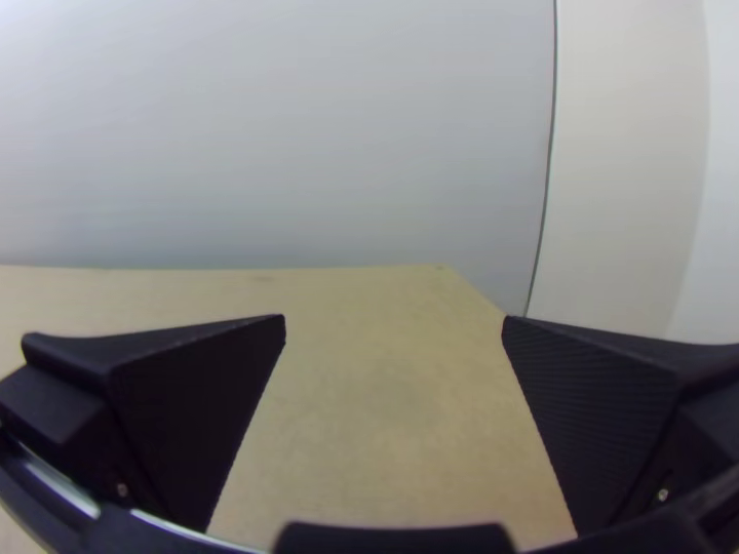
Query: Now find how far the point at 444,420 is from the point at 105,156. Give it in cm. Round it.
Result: Best guess: 65 cm.
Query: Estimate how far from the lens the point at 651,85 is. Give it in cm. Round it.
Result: About 39 cm from the camera.
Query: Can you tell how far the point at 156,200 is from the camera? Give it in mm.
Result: 520 mm, roughly.
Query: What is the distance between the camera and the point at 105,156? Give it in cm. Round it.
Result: That's 47 cm.
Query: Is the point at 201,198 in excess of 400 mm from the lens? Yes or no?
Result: Yes.
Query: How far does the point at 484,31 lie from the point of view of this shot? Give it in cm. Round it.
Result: About 54 cm.
